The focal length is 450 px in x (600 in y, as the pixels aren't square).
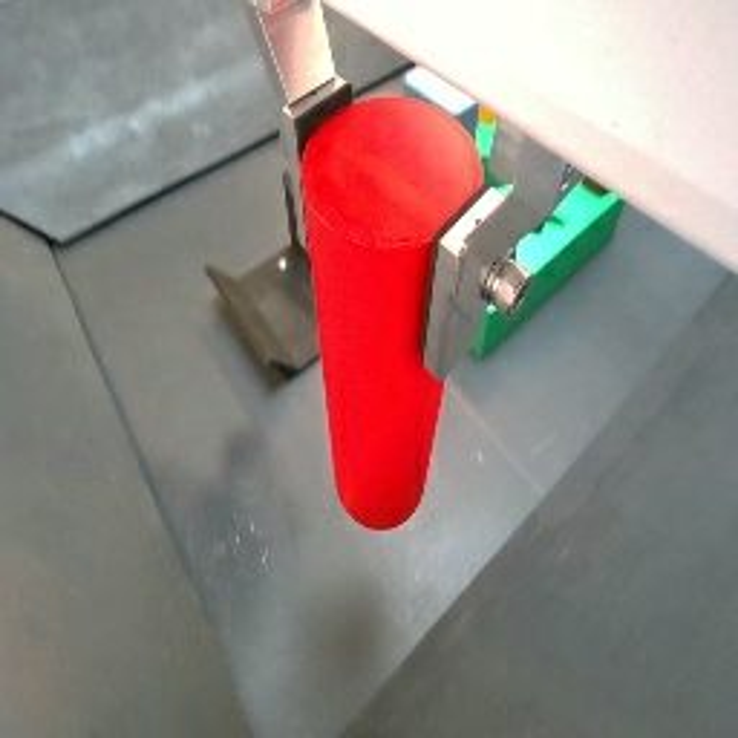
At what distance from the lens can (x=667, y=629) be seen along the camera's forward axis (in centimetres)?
21.4

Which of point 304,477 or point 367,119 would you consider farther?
point 304,477

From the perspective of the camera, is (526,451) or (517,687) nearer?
(517,687)

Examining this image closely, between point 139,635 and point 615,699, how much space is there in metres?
0.263

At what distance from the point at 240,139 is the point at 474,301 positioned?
0.571 metres

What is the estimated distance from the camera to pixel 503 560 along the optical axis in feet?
1.056

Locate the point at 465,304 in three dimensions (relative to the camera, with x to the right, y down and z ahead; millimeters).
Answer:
(27, -12, 114)

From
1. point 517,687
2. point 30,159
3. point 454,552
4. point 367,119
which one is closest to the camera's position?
point 367,119

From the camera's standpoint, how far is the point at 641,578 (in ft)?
0.803

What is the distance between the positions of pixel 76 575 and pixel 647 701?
31.4 cm

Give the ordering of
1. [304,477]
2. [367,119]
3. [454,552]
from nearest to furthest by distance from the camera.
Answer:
[367,119] < [454,552] < [304,477]

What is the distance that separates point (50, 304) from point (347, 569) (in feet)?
1.146

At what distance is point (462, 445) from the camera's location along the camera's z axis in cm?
38.7

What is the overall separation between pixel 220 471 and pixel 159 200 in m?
0.320

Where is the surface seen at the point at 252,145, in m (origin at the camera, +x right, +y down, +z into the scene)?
(-0.148, -0.229, 0.612)

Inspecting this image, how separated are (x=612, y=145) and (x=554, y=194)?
0.088 ft

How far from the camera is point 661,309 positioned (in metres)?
0.459

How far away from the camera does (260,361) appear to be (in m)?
0.435

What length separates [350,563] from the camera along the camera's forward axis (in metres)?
0.340

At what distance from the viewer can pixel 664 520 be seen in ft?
0.879

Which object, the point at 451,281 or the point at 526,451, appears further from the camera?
the point at 526,451

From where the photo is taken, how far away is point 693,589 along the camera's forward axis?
224mm

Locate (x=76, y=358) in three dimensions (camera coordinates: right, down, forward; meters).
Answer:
(-0.260, -0.007, 0.407)
